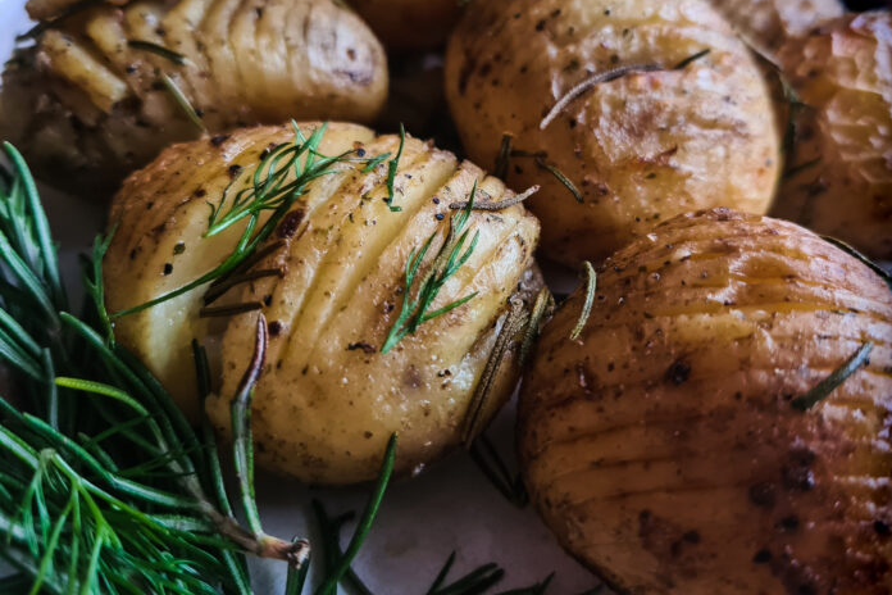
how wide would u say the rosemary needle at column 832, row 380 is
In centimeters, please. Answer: 0.2 cm
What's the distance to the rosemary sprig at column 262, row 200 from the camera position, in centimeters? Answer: 15.4 cm
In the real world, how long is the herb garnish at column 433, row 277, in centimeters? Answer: 2.7 cm
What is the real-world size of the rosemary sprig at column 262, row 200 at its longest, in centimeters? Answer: 4.0 cm
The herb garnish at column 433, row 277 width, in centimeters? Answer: 1.0 cm
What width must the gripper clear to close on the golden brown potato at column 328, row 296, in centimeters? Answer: 5.0 cm
